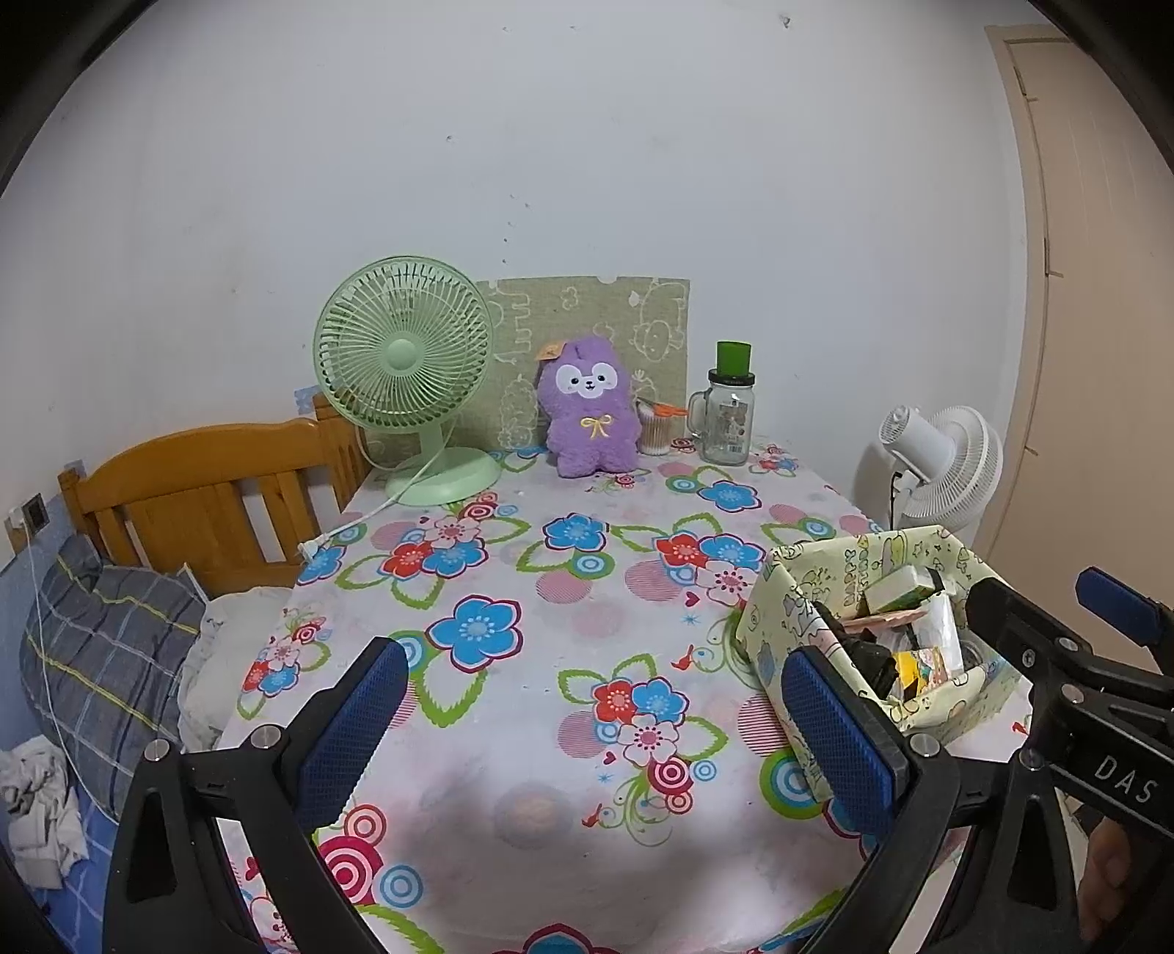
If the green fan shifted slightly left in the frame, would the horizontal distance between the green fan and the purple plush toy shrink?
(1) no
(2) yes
1
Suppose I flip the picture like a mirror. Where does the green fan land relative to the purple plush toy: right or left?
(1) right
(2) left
1
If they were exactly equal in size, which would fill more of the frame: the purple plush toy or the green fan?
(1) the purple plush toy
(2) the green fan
2
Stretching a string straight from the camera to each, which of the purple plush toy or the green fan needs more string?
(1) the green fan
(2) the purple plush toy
2
